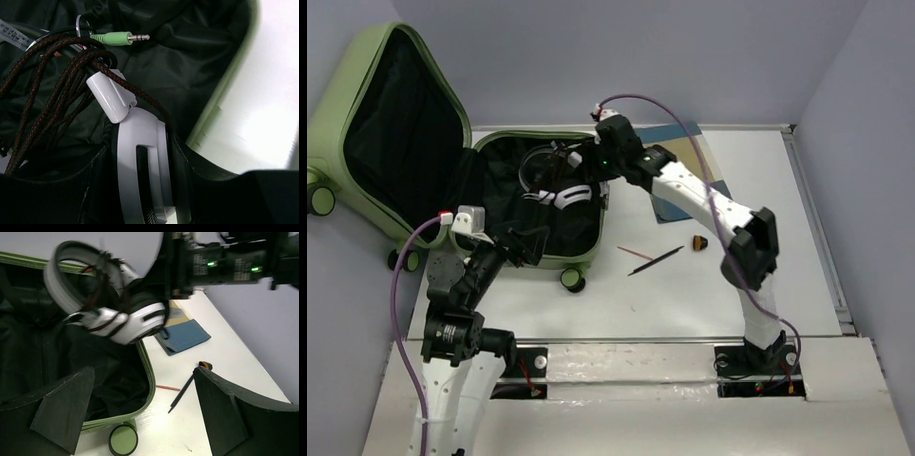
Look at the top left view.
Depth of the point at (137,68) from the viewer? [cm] 37.7 cm
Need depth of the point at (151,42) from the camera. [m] 0.365 m
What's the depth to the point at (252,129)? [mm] 320 mm
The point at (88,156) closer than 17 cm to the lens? yes
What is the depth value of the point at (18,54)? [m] 0.371 m
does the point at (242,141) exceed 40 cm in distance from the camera no
